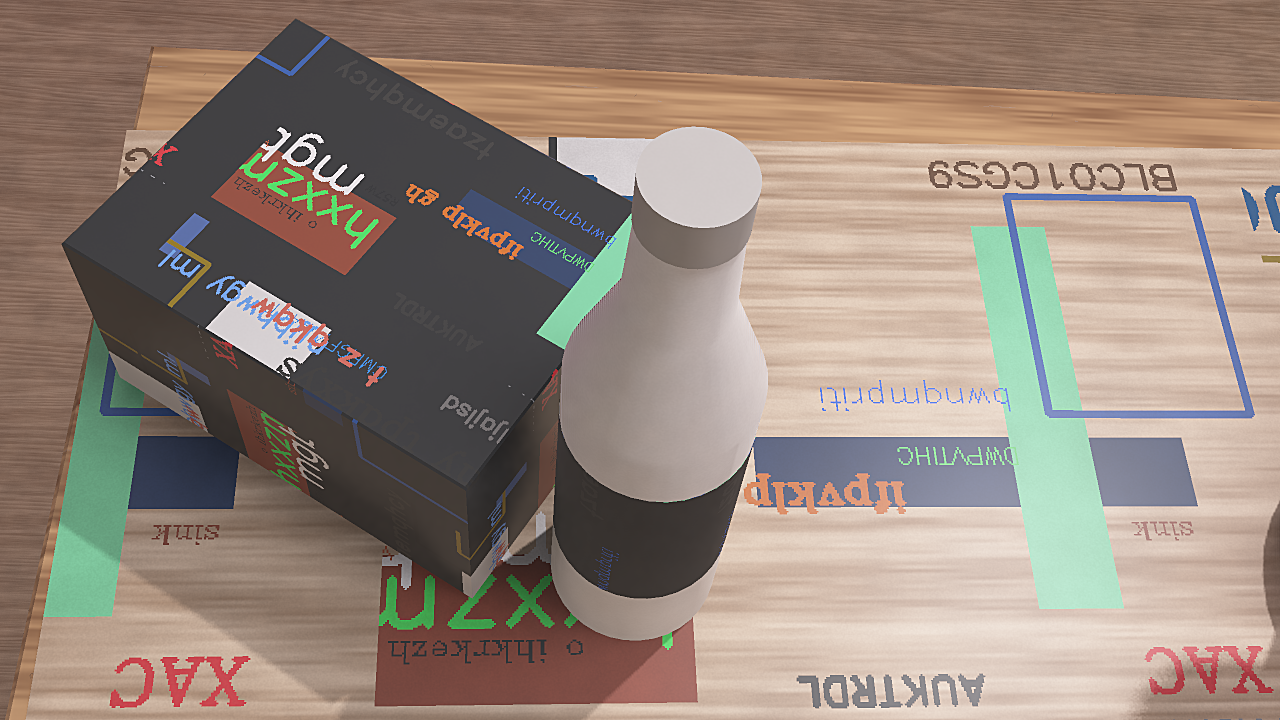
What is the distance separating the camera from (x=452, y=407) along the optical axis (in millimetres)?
484

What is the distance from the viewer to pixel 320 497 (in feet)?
1.822

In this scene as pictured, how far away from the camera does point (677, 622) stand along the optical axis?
1.771 feet

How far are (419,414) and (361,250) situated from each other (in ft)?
0.217

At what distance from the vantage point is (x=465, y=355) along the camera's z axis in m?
0.494

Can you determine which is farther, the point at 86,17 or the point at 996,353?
the point at 86,17

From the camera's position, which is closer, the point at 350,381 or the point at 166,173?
the point at 350,381

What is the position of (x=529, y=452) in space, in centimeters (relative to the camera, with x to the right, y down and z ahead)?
(-3.7, 3.1, 51.4)

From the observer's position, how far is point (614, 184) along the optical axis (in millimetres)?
646

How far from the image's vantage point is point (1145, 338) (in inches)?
24.62

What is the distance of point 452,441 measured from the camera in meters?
0.477

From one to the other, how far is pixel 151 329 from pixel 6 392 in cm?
105.2

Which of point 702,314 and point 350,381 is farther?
point 350,381

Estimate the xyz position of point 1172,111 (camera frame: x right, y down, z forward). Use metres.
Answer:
(0.241, -0.113, 0.690)

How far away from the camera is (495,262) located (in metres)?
0.513

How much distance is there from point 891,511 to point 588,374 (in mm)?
198

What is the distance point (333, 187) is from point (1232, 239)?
38.3 cm
